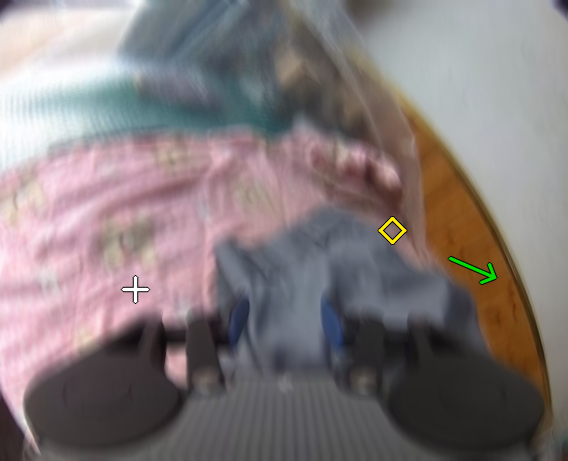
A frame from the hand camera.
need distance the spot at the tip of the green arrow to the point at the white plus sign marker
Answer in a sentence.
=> The distance from the spot at the tip of the green arrow to the point at the white plus sign marker is 30.7 inches.
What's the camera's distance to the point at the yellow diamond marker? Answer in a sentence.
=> The point at the yellow diamond marker is at a depth of 23.1 inches.
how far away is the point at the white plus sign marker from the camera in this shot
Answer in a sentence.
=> Seen from the camera, the point at the white plus sign marker lies at a depth of 7.6 inches.
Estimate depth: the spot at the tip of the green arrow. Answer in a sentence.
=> The estimated depth of the spot at the tip of the green arrow from the camera is 21.7 inches.
